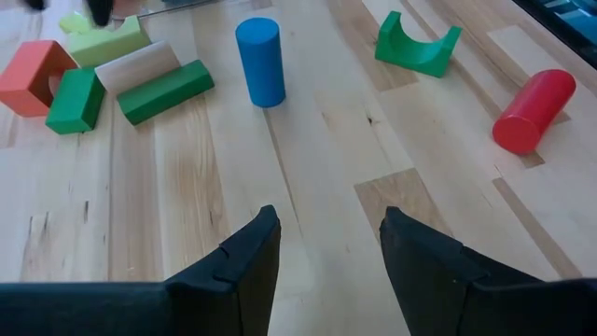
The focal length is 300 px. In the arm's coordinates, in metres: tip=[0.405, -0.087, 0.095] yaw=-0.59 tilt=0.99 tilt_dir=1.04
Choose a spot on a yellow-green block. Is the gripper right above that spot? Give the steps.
Yellow-green block: pixel (98, 46)
Going straight down, the gripper lands at: (331, 287)
Error right in the image ≈ -0.188 m
Error up in the image ≈ 0.188 m
Image right, in the arm's axes = (cos(yaw), sin(yaw)) = (cos(-0.59), sin(-0.59)) = (0.831, -0.556)
Image up, in the arm's axes = (-sin(yaw), cos(yaw)) = (0.556, 0.831)
Move = error right × image right + error up × image up = -0.188 × (0.831, -0.556) + 0.188 × (0.556, 0.831) = (-0.052, 0.261) m
Target = tip + move = (0.405, -0.087) + (-0.052, 0.261) = (0.353, 0.174) m
Distance to move = √((-0.052)² + 0.261²) = 0.266 m
Lined up (within 0.02 m)? 0.266 ≥ 0.02, so no
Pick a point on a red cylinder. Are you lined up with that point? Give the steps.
Red cylinder: pixel (542, 98)
Going straight down, the gripper lands at: (331, 287)
Error right in the image ≈ 0.149 m
Error up in the image ≈ 0.112 m
Image right, in the arm's axes = (cos(yaw), sin(yaw)) = (cos(-0.59), sin(-0.59)) = (0.831, -0.556)
Image up, in the arm's axes = (-sin(yaw), cos(yaw)) = (0.556, 0.831)
Move = error right × image right + error up × image up = 0.149 × (0.831, -0.556) + 0.112 × (0.556, 0.831) = (0.186, 0.010) m
Target = tip + move = (0.405, -0.087) + (0.186, 0.010) = (0.591, -0.077) m
Distance to move = √(0.186² + 0.010²) = 0.186 m
Lined up (within 0.02 m)? 0.186 ≥ 0.02, so no
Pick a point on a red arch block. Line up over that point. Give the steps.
Red arch block: pixel (42, 61)
Going straight down, the gripper lands at: (331, 287)
Error right in the image ≈ -0.227 m
Error up in the image ≈ 0.168 m
Image right, in the arm's axes = (cos(yaw), sin(yaw)) = (cos(-0.59), sin(-0.59)) = (0.831, -0.556)
Image up, in the arm's axes = (-sin(yaw), cos(yaw)) = (0.556, 0.831)
Move = error right × image right + error up × image up = -0.227 × (0.831, -0.556) + 0.168 × (0.556, 0.831) = (-0.095, 0.266) m
Target = tip + move = (0.405, -0.087) + (-0.095, 0.266) = (0.310, 0.179) m
Distance to move = √((-0.095)² + 0.266²) = 0.282 m
Already lined up (within 0.02 m)? 0.282 ≥ 0.02, so no
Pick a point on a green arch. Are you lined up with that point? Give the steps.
Green arch: pixel (420, 56)
Going straight down, the gripper lands at: (331, 287)
Error right in the image ≈ 0.086 m
Error up in the image ≈ 0.181 m
Image right, in the arm's axes = (cos(yaw), sin(yaw)) = (cos(-0.59), sin(-0.59)) = (0.831, -0.556)
Image up, in the arm's axes = (-sin(yaw), cos(yaw)) = (0.556, 0.831)
Move = error right × image right + error up × image up = 0.086 × (0.831, -0.556) + 0.181 × (0.556, 0.831) = (0.172, 0.103) m
Target = tip + move = (0.405, -0.087) + (0.172, 0.103) = (0.577, 0.016) m
Distance to move = √(0.172² + 0.103²) = 0.200 m
Lined up (within 0.02 m)? 0.200 ≥ 0.02, so no
